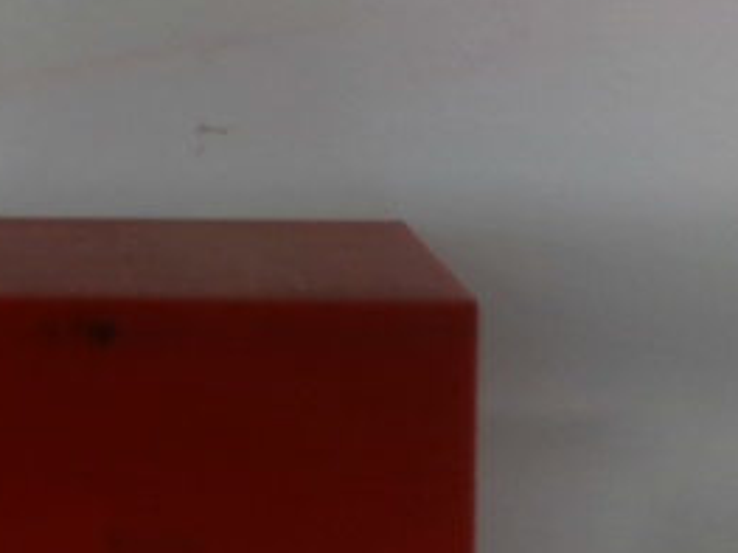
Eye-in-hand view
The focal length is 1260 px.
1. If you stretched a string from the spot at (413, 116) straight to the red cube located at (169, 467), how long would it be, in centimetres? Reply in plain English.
Around 6.5 cm.
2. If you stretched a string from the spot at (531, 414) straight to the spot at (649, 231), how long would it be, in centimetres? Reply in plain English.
Around 2.5 cm.
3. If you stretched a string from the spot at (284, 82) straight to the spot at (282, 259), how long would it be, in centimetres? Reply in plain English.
Around 3.7 cm.
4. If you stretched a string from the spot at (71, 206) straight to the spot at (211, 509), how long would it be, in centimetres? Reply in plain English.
Around 5.9 cm.
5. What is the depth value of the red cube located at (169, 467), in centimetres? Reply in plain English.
Estimated at 9.3 cm.
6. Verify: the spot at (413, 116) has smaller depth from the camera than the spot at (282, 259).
No
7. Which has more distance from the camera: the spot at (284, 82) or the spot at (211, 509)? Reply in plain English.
Probably the spot at (284, 82).
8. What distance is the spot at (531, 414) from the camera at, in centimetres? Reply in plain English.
15.3 cm from the camera.
